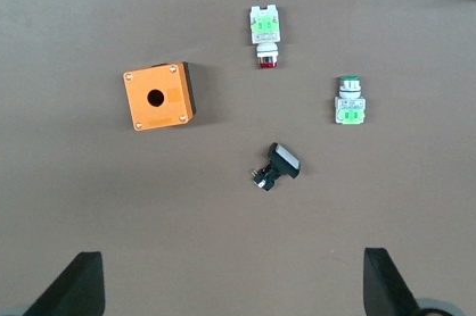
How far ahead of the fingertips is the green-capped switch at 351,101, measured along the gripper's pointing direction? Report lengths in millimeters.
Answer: 431 mm.
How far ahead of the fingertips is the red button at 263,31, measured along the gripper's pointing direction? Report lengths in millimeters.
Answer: 430 mm.
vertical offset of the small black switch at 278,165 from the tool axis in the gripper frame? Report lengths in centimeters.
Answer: Down 7.4 cm.
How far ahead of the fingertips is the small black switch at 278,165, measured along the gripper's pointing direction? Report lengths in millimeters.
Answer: 432 mm.
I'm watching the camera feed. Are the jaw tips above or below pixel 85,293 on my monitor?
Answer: Above.
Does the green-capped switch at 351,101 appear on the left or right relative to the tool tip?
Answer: Right.
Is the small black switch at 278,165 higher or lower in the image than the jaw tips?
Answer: Higher.
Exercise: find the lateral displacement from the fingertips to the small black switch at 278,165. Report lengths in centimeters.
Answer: Right 2.9 cm.
